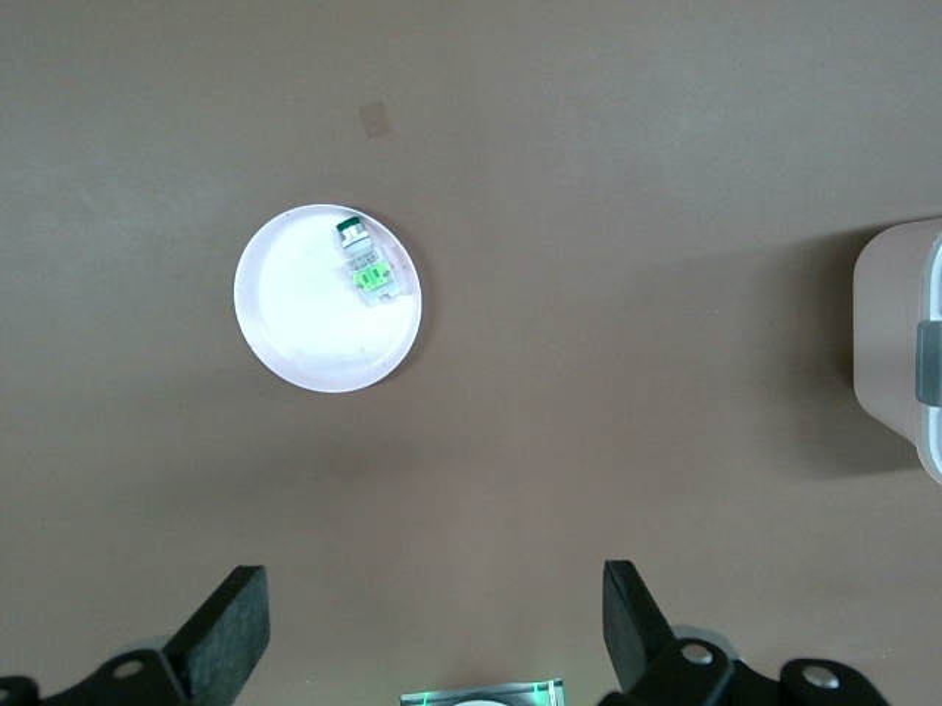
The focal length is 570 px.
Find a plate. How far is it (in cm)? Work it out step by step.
Pixel: (309, 324)
Edges: (234, 298), (420, 298)
Size in pixels = 420 − 234 = 186 px
True size ≈ 18.3 cm
Depth = focal length × true size ÷ size in pixels = 570 × 18.3 ÷ 186 = 56.1 cm
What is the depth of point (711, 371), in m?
0.58
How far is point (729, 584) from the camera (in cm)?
63.4
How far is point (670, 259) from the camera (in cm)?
55.6
